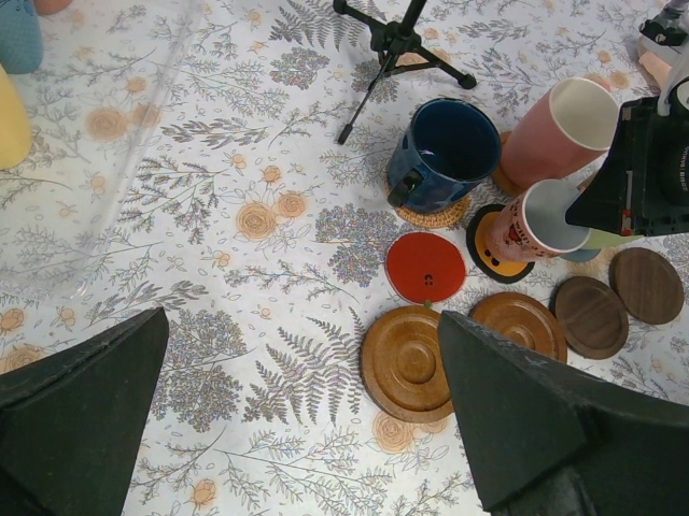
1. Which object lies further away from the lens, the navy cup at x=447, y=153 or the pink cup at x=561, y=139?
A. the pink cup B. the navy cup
B
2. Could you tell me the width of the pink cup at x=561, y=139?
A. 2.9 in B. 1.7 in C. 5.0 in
A
